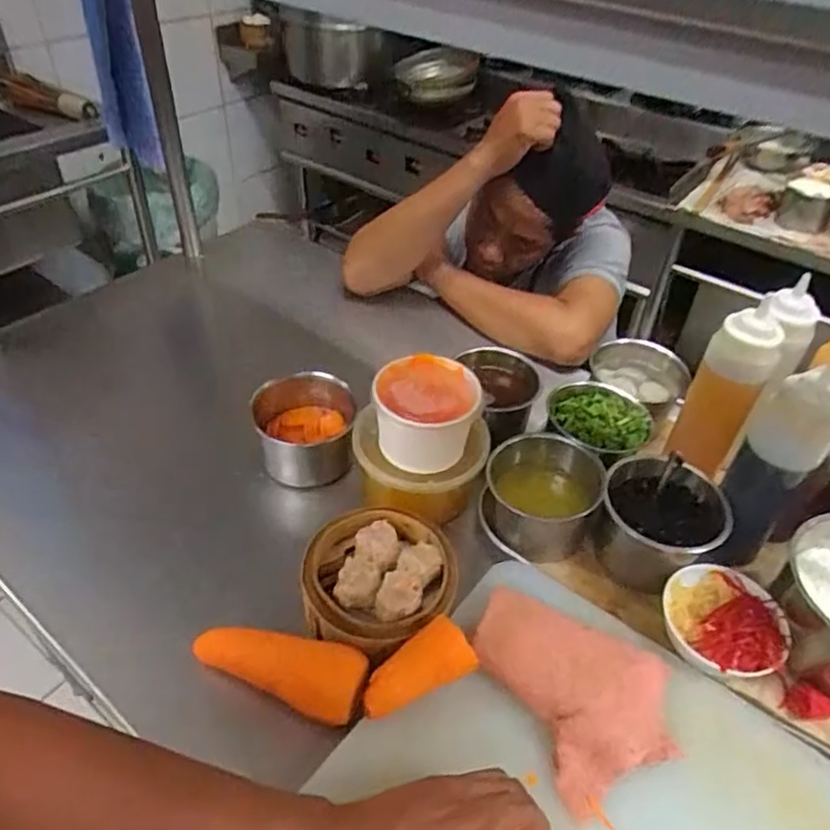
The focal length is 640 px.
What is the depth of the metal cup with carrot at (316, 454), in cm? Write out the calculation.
Endpoints: (305, 371), (305, 489)
Real span ≈ 13.9 cm
Apparent span = 489 − 371 = 118 px
Distance = focal length × real span / apparent span = 640 × 13.9 / 118 = 75.4 cm
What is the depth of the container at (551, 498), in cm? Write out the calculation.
Endpoints: (543, 432), (543, 563)
Real span ≈ 14.3 cm
Apparent span = 563 − 432 = 131 px
Distance = focal length × real span / apparent span = 640 × 14.3 / 131 = 69.9 cm
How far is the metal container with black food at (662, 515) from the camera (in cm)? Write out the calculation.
Endpoints: (593, 527), (731, 527)
Real span ≈ 14.3 cm
Apparent span = 731 − 593 = 138 px
Distance = focal length × real span / apparent span = 640 × 14.3 / 138 = 66.3 cm
